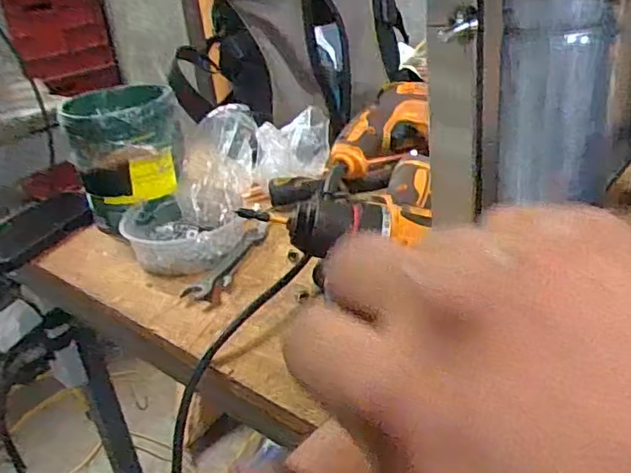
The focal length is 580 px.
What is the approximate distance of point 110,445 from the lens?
0.774 metres

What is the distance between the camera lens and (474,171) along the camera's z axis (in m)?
0.293

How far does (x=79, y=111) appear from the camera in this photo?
60.2 centimetres

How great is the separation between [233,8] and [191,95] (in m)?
0.128

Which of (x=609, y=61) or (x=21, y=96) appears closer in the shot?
(x=609, y=61)

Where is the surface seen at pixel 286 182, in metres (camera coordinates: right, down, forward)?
(-0.031, -0.056, 0.605)

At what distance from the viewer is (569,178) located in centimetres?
26.9

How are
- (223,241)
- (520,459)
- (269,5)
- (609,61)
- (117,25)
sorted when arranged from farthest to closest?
(117,25) → (269,5) → (223,241) → (609,61) → (520,459)

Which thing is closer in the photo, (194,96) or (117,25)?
(194,96)

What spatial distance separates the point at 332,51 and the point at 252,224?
28.1cm

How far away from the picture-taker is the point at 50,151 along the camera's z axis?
79.8 cm

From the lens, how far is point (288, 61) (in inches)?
28.49

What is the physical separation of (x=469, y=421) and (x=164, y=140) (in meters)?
0.515

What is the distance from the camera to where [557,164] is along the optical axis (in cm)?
26.7

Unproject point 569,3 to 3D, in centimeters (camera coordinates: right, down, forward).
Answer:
(10.6, -9.7, 24.1)

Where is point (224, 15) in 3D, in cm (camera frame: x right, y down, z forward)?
(-11.7, -28.4, 74.2)

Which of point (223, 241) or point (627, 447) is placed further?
point (223, 241)

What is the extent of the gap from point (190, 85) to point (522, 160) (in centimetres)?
59.6

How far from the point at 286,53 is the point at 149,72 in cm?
175.4

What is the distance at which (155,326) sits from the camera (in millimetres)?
441

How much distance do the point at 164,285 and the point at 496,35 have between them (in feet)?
1.110

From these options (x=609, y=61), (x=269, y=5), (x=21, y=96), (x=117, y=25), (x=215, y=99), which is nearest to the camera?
(x=609, y=61)

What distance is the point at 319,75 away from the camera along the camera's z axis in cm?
71.8
